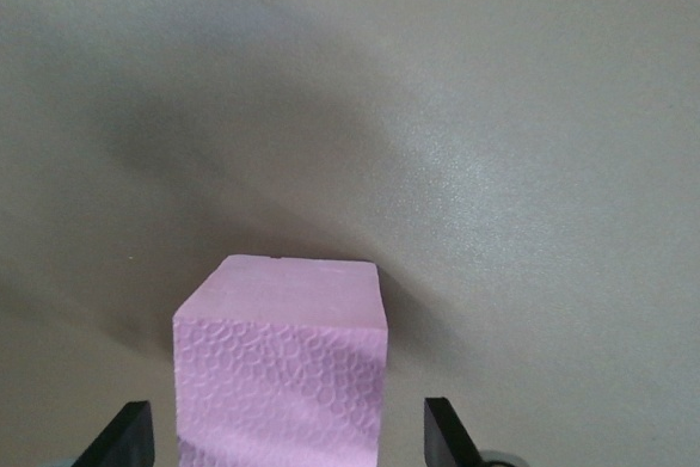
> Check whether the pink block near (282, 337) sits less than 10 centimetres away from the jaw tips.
Yes
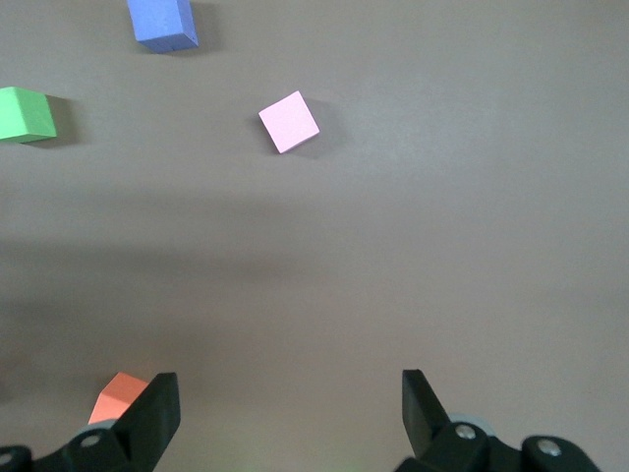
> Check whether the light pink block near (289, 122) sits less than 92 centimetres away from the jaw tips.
Yes
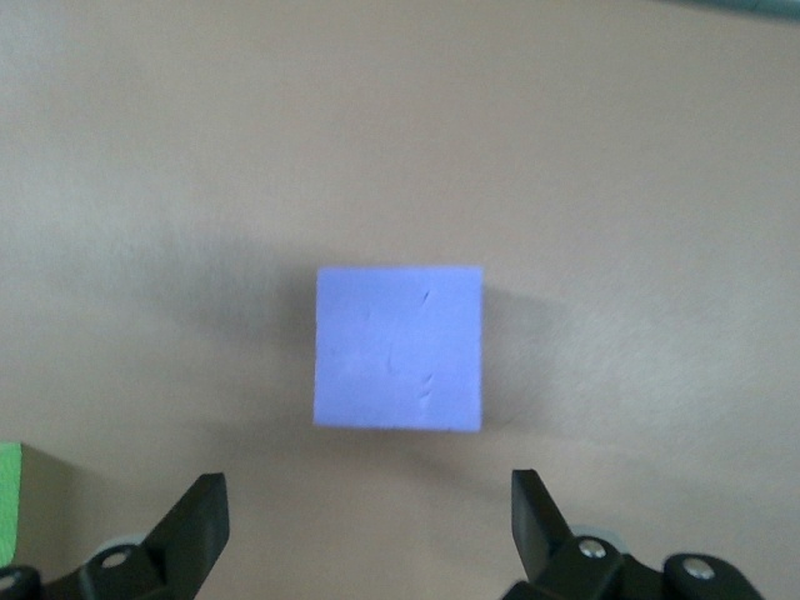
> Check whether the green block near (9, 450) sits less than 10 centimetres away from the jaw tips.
No
